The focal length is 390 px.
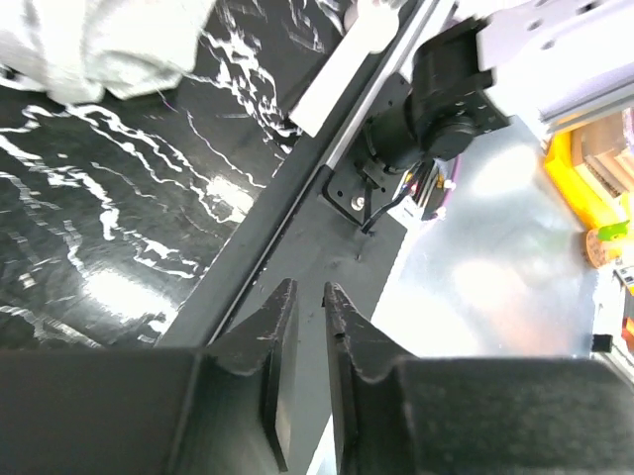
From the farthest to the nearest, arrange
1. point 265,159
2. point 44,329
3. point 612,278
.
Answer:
point 612,278, point 265,159, point 44,329

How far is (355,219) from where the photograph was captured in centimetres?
37.8

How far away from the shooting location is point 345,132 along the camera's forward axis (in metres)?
0.403

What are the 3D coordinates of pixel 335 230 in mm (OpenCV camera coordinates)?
(16, -11, 371)

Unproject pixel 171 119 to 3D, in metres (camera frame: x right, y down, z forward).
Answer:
(-0.119, -0.099, 0.311)

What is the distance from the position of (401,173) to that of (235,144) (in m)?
0.181

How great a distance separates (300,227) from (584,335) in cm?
50.2

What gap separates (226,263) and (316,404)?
0.141m

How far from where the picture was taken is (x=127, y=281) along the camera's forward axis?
27.2cm

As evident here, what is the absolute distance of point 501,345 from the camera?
0.472 meters

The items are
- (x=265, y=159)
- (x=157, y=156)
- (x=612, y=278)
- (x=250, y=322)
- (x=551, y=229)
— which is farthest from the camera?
(x=612, y=278)

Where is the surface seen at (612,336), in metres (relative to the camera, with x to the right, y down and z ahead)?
(0.447, 0.146, 0.580)

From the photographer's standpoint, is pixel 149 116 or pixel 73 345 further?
pixel 149 116

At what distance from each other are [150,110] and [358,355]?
11.58 inches

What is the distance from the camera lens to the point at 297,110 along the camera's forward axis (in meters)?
0.354

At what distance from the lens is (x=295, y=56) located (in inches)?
15.36

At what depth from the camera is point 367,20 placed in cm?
41.1

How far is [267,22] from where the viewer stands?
1.245 feet

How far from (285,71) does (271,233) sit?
6.51 inches

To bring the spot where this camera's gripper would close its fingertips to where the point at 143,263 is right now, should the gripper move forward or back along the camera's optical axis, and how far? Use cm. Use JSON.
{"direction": "forward", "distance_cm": 13.1}

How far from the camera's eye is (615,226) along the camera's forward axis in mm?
586

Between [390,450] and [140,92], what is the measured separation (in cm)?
31.8

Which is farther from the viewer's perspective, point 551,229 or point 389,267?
point 551,229

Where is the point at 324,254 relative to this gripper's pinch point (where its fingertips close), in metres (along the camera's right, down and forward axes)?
(0.007, -0.006, 0.211)

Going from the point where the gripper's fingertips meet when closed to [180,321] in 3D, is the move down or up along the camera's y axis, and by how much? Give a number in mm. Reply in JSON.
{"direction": "down", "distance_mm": 40}

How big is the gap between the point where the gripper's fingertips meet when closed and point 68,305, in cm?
19.3
